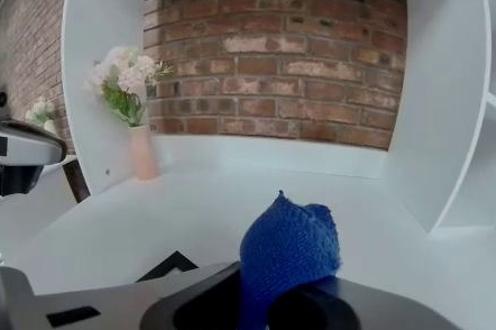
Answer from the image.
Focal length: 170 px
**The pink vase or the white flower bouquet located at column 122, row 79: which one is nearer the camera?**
It looks like the white flower bouquet is nearer.

